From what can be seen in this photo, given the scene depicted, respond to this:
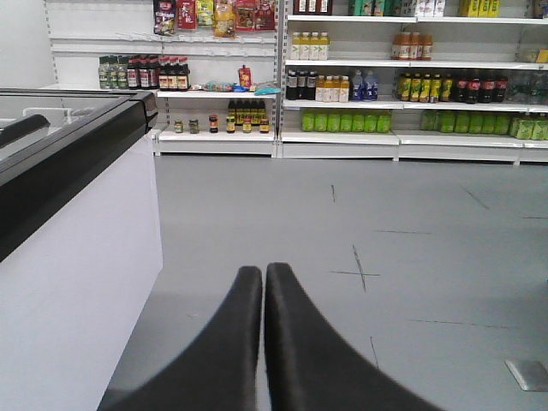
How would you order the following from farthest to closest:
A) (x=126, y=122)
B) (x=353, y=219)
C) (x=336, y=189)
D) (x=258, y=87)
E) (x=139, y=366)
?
1. (x=258, y=87)
2. (x=336, y=189)
3. (x=353, y=219)
4. (x=139, y=366)
5. (x=126, y=122)

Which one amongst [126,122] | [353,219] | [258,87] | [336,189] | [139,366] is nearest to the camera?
[126,122]

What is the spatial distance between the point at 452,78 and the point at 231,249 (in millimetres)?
2341

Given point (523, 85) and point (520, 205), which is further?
point (523, 85)

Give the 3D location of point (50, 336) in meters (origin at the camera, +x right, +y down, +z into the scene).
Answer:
(-0.300, 0.209, 0.600)

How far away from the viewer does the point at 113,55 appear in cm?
339.5

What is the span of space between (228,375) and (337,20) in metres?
3.14

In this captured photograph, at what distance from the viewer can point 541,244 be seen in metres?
2.07

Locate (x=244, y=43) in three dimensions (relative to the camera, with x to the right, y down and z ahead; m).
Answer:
(-0.151, -1.138, 3.334)

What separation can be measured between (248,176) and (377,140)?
1.07 m

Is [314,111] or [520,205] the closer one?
[520,205]

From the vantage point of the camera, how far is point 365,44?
3.29 metres

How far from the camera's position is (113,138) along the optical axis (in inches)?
31.43

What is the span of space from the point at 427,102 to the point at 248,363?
340.3 centimetres

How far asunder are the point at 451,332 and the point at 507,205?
1.33m

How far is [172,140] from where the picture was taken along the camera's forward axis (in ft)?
10.61

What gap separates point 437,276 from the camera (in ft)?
5.88

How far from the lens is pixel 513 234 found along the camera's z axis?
2.16 m

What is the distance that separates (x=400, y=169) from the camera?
3.05 meters

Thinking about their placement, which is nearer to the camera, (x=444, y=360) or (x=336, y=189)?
(x=444, y=360)

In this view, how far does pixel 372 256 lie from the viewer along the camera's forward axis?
6.331 feet

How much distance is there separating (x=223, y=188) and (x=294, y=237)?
736 mm

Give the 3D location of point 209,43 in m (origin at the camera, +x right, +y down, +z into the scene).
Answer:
(-0.427, -1.138, 3.335)
